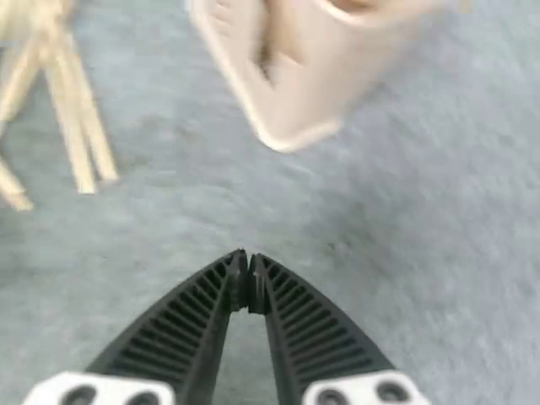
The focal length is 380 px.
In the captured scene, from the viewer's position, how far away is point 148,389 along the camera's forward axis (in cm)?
7.2

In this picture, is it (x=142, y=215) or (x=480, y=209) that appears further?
(x=480, y=209)

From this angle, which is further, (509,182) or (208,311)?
(509,182)

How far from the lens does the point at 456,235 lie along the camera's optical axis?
306 mm

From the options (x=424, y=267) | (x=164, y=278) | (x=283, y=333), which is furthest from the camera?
(x=424, y=267)

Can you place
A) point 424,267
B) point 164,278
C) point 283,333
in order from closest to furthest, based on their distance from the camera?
point 283,333 → point 164,278 → point 424,267

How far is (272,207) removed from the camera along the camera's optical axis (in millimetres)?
282

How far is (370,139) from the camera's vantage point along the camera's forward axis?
0.305 meters

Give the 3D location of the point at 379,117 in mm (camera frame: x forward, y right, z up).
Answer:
(310, 82, 69)

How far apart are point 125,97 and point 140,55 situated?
0.034 metres

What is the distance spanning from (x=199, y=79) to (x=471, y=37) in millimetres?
243

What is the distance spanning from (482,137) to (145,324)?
321 millimetres

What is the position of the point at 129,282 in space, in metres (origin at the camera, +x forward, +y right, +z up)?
(0.256, -0.100, -0.053)

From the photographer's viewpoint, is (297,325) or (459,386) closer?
(297,325)

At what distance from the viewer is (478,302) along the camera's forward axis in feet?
0.984

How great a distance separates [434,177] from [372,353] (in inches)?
9.95

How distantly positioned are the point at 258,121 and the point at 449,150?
0.528 ft

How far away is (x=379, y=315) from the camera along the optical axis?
284 mm

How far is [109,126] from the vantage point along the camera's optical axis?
0.269 meters

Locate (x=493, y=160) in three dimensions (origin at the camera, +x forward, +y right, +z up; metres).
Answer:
(0.323, 0.181, 0.036)

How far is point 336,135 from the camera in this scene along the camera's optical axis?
300 mm

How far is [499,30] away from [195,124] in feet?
0.950

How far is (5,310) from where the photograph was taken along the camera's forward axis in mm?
240
